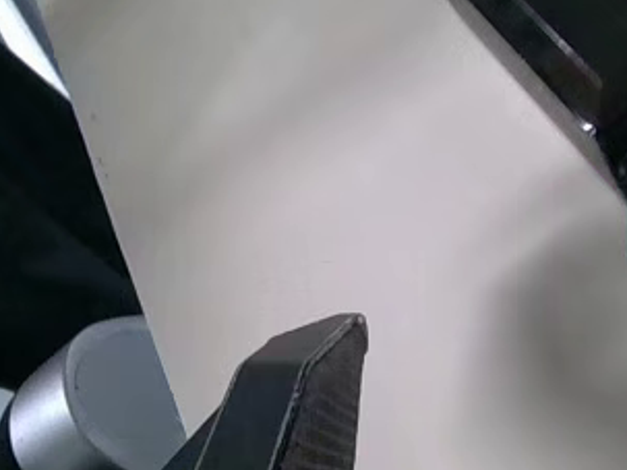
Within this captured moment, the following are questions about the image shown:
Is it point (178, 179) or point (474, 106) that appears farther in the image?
point (178, 179)

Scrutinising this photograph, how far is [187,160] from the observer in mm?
208

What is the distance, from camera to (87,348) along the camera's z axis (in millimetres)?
381

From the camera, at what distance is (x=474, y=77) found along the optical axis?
0.541 ft

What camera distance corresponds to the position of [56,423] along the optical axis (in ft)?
1.14

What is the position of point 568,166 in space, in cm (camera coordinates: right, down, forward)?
(4.6, -1.3, 14.5)

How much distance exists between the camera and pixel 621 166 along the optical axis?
0.358 ft

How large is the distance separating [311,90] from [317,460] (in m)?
0.13

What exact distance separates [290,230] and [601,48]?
0.278ft

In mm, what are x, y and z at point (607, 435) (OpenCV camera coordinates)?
(46, 32, 122)

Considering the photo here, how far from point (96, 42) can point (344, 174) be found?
108 millimetres

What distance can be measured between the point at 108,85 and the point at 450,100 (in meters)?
0.11

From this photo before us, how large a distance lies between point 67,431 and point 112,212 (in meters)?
0.16

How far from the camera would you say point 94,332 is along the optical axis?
389 mm

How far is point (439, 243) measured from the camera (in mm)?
155

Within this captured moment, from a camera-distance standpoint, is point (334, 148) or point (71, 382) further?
point (71, 382)

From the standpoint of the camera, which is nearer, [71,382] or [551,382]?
[551,382]

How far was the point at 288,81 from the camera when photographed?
0.20 meters

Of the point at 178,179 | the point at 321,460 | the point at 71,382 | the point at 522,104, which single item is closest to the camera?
the point at 321,460

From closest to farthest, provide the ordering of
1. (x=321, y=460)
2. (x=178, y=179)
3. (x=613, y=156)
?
(x=321, y=460) < (x=613, y=156) < (x=178, y=179)

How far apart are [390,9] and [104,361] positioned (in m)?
0.25

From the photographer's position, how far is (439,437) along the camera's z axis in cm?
13.9

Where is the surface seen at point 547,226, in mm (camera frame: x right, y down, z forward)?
(42, -2, 143)
